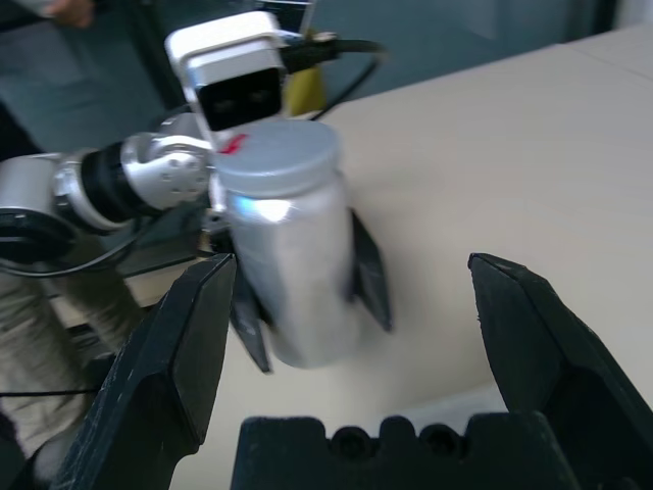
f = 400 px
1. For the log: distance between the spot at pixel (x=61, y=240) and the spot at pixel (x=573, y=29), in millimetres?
~1664 millimetres
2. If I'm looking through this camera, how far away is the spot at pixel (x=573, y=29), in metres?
~1.358 metres
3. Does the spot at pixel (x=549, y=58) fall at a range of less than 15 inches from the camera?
No
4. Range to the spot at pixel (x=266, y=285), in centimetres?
~19.0 centimetres
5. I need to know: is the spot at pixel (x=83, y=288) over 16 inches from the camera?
Yes
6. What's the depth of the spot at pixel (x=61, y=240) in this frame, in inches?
~12.7 inches
